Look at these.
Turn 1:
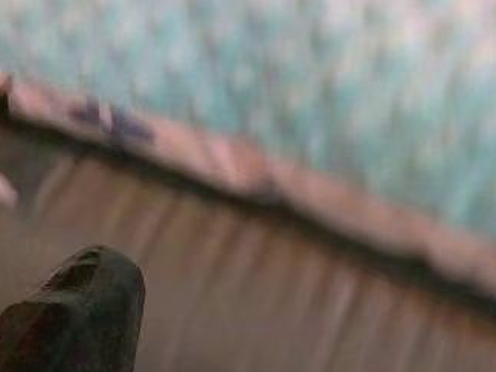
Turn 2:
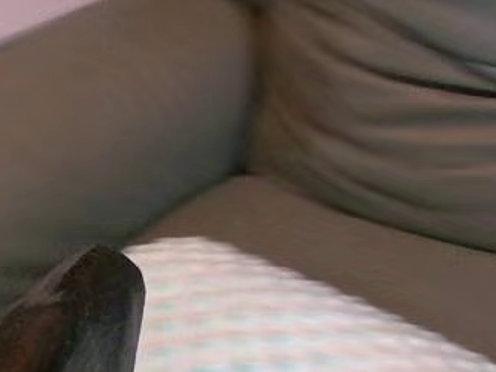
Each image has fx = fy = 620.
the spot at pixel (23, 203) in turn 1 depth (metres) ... 0.305
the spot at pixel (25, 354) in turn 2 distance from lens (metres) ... 0.069
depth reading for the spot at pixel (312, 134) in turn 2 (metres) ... 0.635
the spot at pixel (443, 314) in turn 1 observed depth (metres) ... 0.223
